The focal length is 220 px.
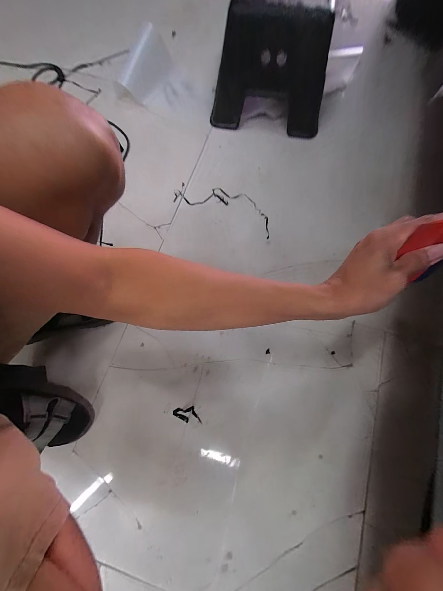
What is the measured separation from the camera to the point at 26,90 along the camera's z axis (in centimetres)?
17.2

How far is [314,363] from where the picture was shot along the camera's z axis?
1.719 feet

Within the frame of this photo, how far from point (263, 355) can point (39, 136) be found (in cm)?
50.6

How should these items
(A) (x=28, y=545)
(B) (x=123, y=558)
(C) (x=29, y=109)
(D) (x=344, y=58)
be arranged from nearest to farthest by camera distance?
(C) (x=29, y=109), (A) (x=28, y=545), (B) (x=123, y=558), (D) (x=344, y=58)

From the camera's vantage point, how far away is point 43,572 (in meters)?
0.223

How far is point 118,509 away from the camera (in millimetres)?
448

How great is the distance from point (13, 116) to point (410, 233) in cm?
33.7

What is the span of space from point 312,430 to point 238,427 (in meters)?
0.159

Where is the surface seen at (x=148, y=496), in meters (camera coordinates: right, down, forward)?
(-0.148, 0.409, 0.456)

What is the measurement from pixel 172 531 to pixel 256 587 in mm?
179

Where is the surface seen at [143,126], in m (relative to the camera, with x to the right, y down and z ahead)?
(-0.243, -0.528, 0.702)

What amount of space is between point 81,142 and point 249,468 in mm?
589

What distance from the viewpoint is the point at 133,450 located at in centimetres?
47.9

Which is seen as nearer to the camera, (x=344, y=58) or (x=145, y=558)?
(x=145, y=558)

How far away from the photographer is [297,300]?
219 mm

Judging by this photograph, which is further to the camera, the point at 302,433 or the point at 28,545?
the point at 302,433

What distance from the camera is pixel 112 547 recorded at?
1.400ft

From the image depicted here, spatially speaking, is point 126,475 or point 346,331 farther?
point 346,331

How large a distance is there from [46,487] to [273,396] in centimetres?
40.7

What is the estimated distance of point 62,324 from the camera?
1.629 feet

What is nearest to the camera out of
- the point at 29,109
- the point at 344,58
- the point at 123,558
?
the point at 29,109

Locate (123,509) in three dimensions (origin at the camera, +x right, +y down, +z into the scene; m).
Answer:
(-0.196, 0.426, 0.448)

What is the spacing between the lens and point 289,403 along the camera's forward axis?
0.502 meters
